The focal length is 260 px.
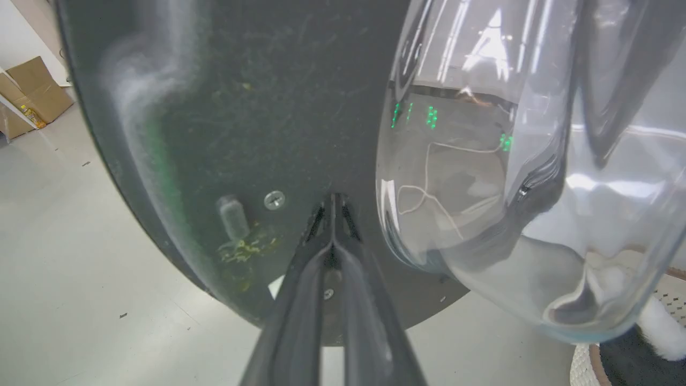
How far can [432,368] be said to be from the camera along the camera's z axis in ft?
1.565

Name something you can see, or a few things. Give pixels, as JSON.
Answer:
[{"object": "small screw", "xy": [274, 200]}]

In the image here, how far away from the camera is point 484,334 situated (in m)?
0.493

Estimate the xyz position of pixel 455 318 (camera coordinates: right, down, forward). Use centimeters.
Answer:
(23.3, 26.9, 52.7)

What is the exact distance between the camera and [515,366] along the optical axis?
0.445 meters

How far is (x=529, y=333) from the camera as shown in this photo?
0.475m

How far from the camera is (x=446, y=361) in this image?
48.1 centimetres

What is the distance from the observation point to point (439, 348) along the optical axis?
1.635ft

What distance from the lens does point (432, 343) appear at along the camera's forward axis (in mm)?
506

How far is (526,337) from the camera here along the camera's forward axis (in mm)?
471
